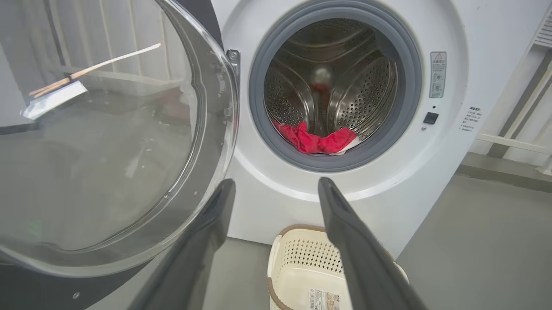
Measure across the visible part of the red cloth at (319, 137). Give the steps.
Actual size: about 16.5 cm
Edges: (285, 137), (353, 138)
Apparent size = sqrt((353 - 285)^2 + (138 - 137)^2) = 68 px
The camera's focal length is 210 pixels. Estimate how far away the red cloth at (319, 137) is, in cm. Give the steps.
Distance = focal length * actual size / apparent size = 210 * 16.5 / 68 = 51.0 cm
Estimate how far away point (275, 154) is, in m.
0.49
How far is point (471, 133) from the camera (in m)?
0.38
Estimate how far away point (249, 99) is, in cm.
43.4
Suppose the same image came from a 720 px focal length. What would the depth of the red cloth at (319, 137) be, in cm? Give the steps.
Distance = focal length * actual size / apparent size = 720 * 16.5 / 68 = 174.7 cm
